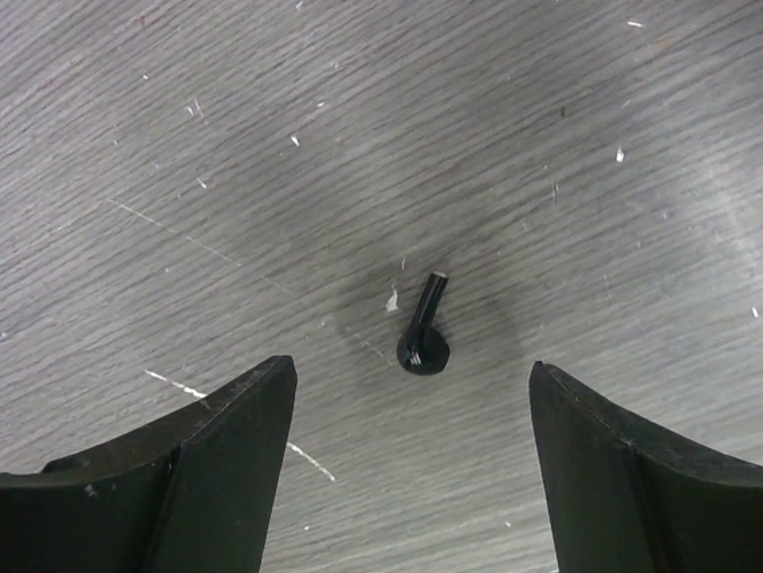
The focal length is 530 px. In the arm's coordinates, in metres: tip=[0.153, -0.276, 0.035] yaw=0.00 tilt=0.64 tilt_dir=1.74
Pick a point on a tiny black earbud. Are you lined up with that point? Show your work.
Tiny black earbud: pixel (421, 349)
Where the gripper would land, going straight down: (416, 354)
Error right in the image ≈ 0.002 m
Error up in the image ≈ 0.002 m
Image right, in the arm's axes = (cos(yaw), sin(yaw)) = (cos(0.00), sin(0.00)) = (1.000, 0.000)
Image up, in the arm's axes = (-sin(yaw), cos(yaw)) = (0.000, 1.000)
Move = error right × image right + error up × image up = 0.002 × (1.000, 0.000) + 0.002 × (0.000, 1.000) = (0.002, 0.002) m
Goal = tip + move = (0.153, -0.276) + (0.002, 0.002) = (0.155, -0.274) m
Distance to move = √(0.002² + 0.002²) = 0.003 m
Lined up (within 0.02 m)? 0.003 < 0.02, so yes
